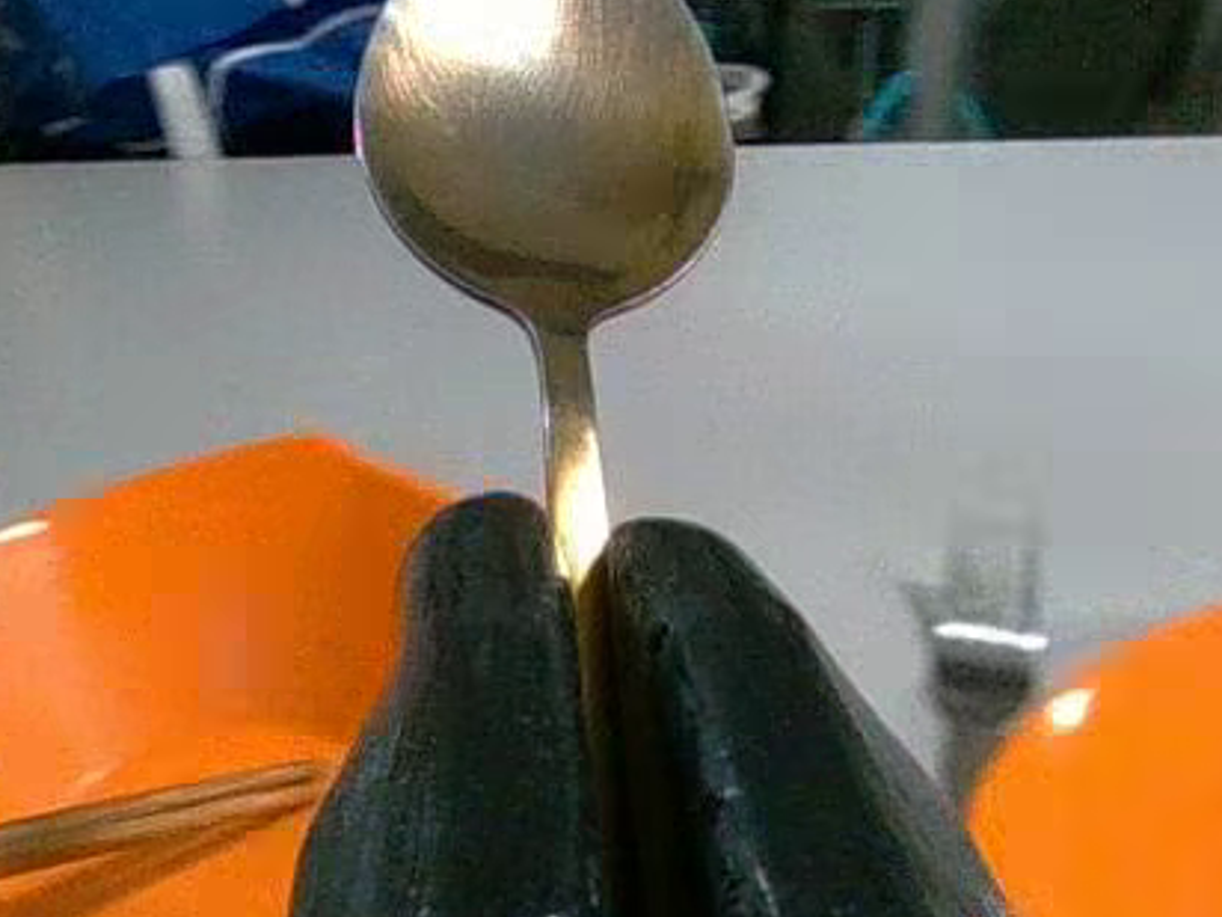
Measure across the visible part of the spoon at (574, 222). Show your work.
Physical span ~ 3.5 cm
Edge pixels: (454, 282), (731, 145)
Span in the image = sqrt((731 - 454)**2 + (282 - 145)**2) = 309 px
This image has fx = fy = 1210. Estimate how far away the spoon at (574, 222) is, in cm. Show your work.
Depth = focal length * physical span / span in the image = 1210 * 3.5 / 309 = 13.7 cm
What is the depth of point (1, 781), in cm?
28.6
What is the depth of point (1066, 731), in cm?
26.8
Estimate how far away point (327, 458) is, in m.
0.316
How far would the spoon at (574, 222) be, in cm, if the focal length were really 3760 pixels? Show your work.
Depth = focal length * physical span / span in the image = 3760 * 3.5 / 309 = 42.6 cm
